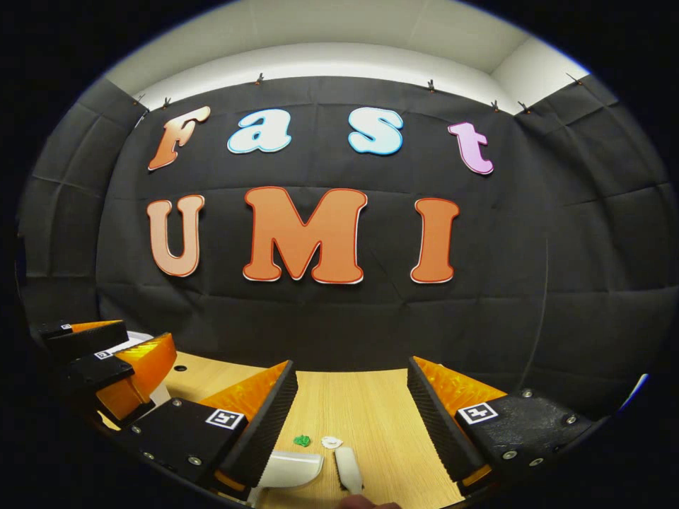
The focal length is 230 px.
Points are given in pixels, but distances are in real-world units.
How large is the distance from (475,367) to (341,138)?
1.071 metres

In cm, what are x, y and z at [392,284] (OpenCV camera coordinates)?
(15.7, 10.1, 65.5)

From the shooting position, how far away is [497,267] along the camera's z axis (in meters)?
0.669

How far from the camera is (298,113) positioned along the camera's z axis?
640 millimetres

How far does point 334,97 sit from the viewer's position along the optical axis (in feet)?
2.125

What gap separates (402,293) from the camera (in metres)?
0.657

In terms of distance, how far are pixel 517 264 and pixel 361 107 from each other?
0.875m

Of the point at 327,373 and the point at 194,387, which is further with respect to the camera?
the point at 327,373

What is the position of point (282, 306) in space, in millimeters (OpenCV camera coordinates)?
(-170, 175, 642)

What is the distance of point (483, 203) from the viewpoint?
67.0 centimetres

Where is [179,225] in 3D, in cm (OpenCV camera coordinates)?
(-53.3, -11.4, 61.0)

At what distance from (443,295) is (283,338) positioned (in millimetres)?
536

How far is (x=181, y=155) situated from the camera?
604 millimetres

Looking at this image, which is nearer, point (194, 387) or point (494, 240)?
point (194, 387)

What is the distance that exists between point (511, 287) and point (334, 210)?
0.721 m

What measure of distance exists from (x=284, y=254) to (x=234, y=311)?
26.8 cm

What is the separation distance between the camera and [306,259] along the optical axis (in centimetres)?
63.3

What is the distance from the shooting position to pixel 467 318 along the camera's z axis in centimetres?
67.8

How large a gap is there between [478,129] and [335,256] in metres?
0.854

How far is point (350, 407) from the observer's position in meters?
0.472
